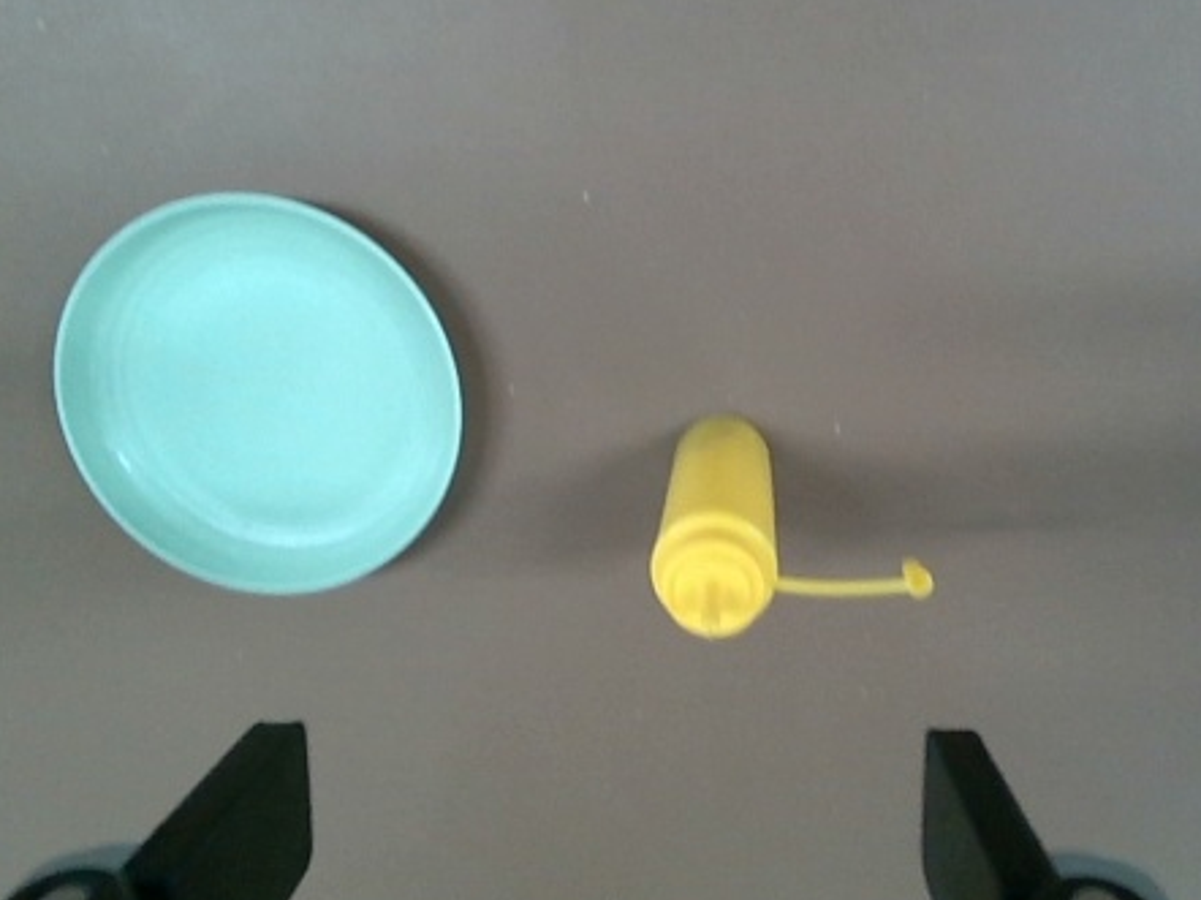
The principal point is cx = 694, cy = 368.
> Using a camera-centered coordinate system with x right, y down, z forward, where is the yellow squeeze bottle, in millimetres?
(8, 68, 382)
